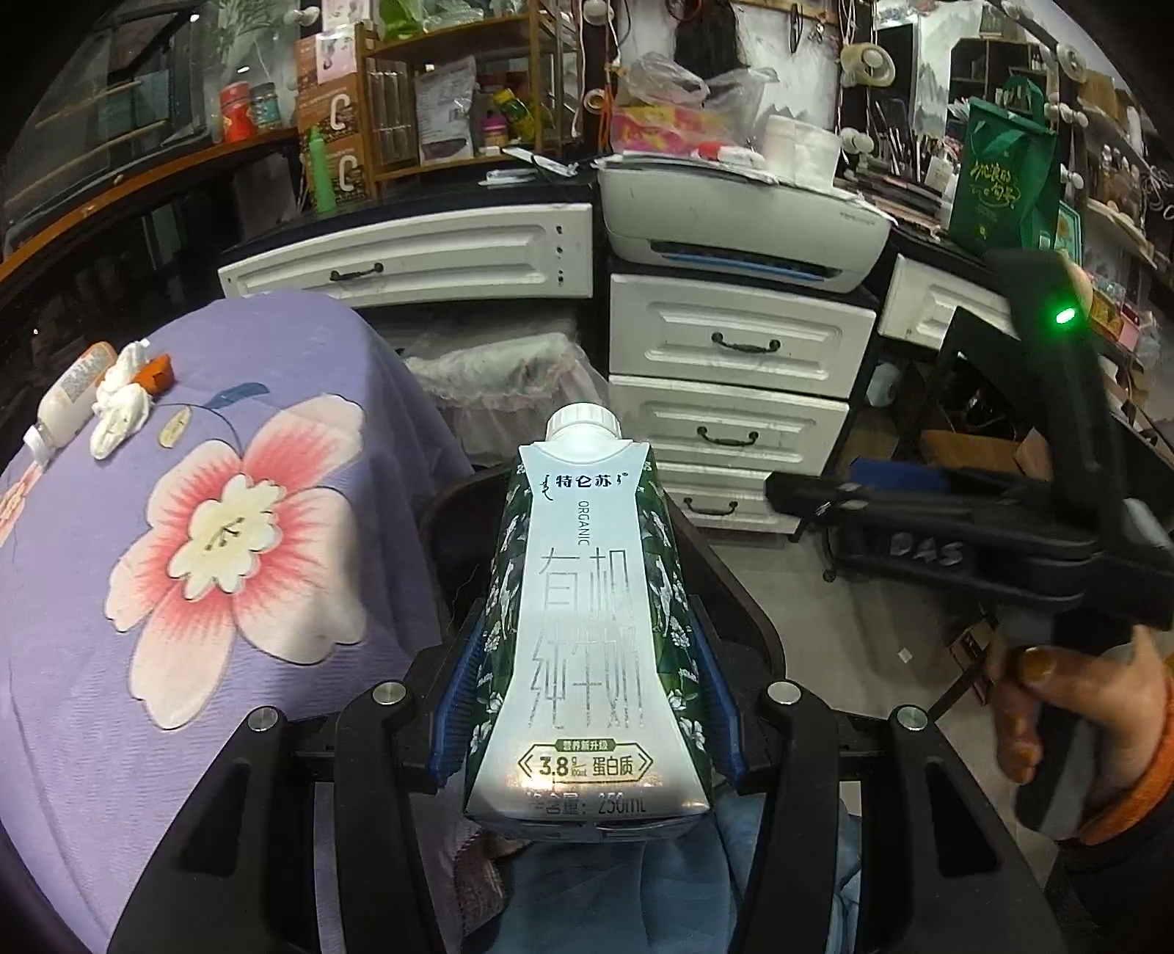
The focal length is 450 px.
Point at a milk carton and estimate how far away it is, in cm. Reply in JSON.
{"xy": [588, 737], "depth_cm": 7.6}
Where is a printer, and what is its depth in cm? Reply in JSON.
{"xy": [679, 213], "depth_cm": 49.5}
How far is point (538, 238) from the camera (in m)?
0.57
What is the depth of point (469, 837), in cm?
17.9
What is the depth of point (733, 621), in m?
0.32
